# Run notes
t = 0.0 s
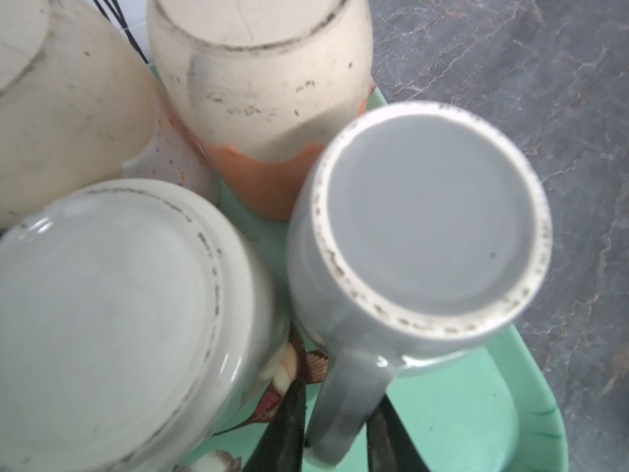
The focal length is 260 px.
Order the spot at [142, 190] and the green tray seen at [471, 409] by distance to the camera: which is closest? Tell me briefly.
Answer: Should be the spot at [142, 190].
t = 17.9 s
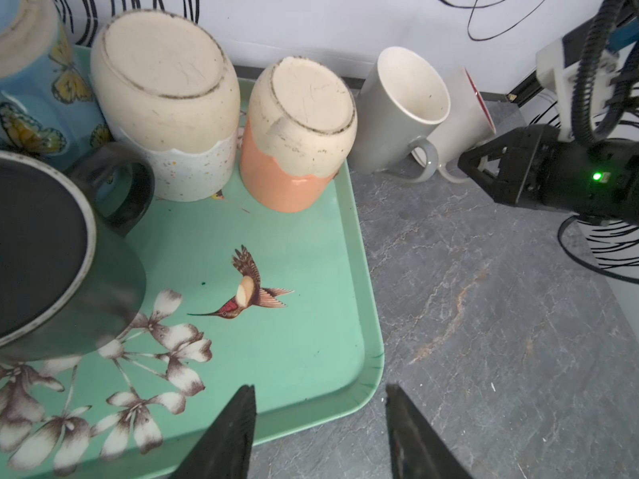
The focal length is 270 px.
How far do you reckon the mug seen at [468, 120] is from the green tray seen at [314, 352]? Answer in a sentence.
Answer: It comes to 29.1 cm.
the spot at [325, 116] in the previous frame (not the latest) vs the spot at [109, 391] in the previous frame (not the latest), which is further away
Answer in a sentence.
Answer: It would be the spot at [325, 116] in the previous frame (not the latest).
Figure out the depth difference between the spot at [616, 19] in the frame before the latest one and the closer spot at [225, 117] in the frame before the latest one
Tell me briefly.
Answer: 11.3 cm, approximately.
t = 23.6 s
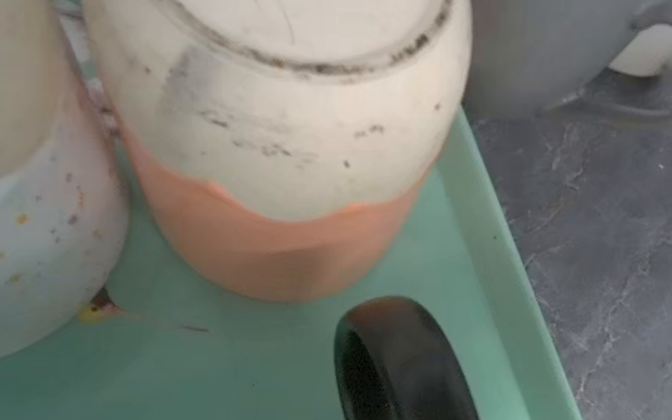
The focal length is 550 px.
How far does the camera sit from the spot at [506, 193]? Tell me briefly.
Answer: Roughly 22.6 cm from the viewpoint.
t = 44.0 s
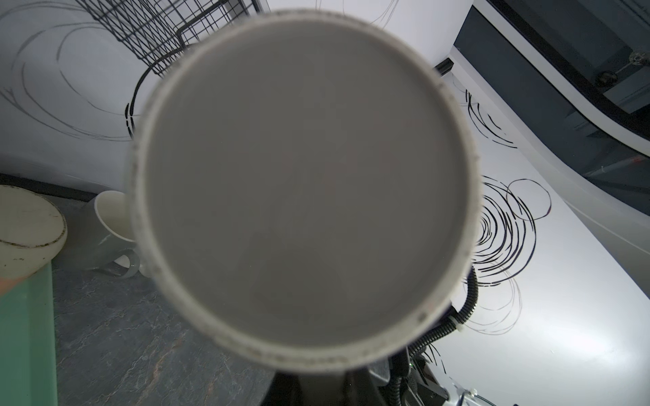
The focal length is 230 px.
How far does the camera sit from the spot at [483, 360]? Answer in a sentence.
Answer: The depth is 62.3 cm.
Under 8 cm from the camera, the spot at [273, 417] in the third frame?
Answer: No
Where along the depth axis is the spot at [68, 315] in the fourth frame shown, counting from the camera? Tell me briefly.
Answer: 29.4 cm.
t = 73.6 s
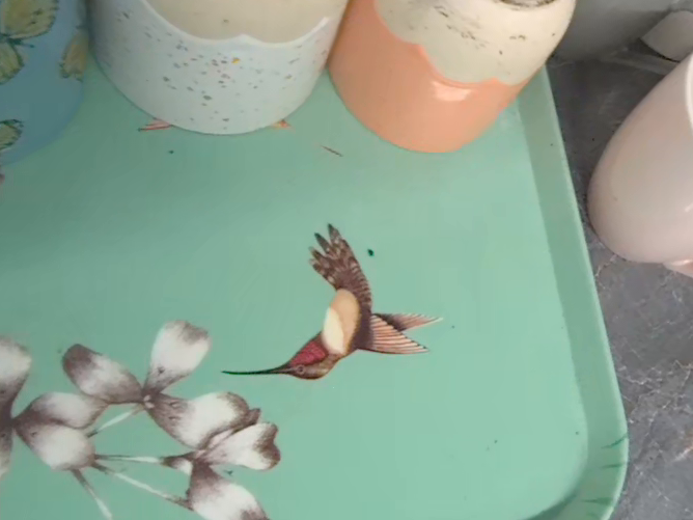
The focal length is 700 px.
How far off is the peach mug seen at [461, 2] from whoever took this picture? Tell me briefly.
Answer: 24.4 cm from the camera.
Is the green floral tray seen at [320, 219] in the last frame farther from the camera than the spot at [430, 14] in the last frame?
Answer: Yes
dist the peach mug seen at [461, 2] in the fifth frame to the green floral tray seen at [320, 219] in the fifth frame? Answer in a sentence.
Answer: The distance is about 10.6 cm.
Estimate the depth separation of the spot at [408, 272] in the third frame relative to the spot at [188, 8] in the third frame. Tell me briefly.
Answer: Looks like 8.6 cm.
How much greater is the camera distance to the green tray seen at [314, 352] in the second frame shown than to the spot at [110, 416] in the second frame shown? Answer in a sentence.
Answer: The green tray seen at [314, 352] in the second frame shown is farther by 6.0 cm.
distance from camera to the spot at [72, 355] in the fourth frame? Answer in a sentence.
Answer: That's 27.7 cm.
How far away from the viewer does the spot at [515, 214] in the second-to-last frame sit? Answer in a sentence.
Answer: It's about 66.6 cm away.
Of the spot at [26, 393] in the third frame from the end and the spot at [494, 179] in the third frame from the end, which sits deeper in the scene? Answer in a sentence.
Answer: The spot at [494, 179] in the third frame from the end is the farther one.
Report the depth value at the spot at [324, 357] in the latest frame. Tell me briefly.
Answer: Estimated at 29.2 cm.
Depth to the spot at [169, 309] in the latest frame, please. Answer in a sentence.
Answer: The camera is 28.4 cm from the spot at [169, 309] in the latest frame.
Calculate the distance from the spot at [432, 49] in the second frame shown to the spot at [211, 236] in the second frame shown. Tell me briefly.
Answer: Around 41.5 cm.
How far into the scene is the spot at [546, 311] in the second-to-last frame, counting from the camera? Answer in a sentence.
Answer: It's about 61.3 cm away.
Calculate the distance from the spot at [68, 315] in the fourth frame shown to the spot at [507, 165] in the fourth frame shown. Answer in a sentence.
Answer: They're about 101.2 cm apart.
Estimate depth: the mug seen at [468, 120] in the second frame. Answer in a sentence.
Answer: The mug seen at [468, 120] in the second frame sits about 30.8 cm away.
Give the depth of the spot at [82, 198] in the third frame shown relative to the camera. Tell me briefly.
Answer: 15.6 cm, roughly.
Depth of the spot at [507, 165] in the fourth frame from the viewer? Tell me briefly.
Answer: Close to 69.4 cm.
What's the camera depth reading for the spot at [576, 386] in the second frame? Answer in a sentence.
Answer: I'd say 34.1 cm.
